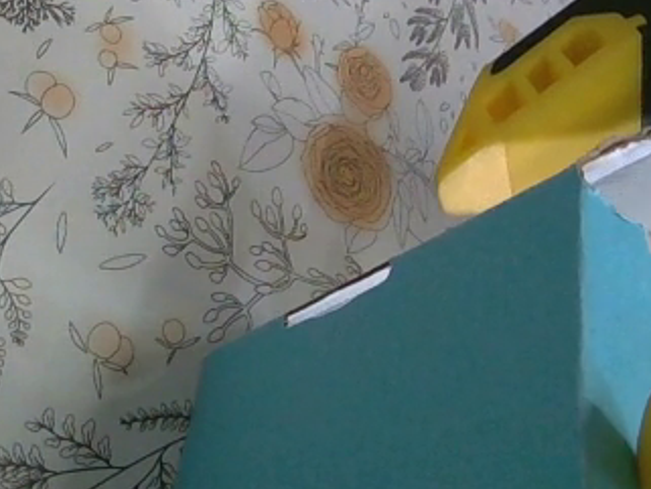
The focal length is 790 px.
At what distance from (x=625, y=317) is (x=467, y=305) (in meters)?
0.02

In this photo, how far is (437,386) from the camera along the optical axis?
12.2cm

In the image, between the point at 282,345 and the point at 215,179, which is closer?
the point at 282,345

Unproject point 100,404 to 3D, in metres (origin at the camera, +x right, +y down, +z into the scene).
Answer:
(-0.055, 0.039, 0.194)

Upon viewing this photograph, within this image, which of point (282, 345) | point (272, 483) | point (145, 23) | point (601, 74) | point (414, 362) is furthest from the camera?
point (145, 23)

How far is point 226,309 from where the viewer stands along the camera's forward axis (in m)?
0.23

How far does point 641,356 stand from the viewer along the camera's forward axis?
0.367ft

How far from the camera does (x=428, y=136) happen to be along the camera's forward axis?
30.5cm

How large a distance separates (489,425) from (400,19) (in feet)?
0.77

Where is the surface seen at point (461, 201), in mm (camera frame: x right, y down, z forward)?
(36, -12, 219)

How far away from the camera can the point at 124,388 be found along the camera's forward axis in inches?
7.85

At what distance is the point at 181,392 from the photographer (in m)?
0.21

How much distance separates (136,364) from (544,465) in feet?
0.42

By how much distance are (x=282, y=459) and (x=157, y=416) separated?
63 millimetres

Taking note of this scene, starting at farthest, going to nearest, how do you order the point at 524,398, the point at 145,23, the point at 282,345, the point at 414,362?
the point at 145,23 → the point at 282,345 → the point at 414,362 → the point at 524,398

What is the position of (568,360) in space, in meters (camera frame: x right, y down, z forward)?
(0.029, 0.014, 0.104)

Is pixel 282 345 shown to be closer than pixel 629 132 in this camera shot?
Yes

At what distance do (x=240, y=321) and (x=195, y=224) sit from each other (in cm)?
3.0

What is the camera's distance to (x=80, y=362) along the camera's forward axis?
19.3cm

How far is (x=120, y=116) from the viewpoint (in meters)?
0.22

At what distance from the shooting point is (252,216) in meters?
0.24

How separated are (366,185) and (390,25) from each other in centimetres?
7.5

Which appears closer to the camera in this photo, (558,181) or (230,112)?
(558,181)
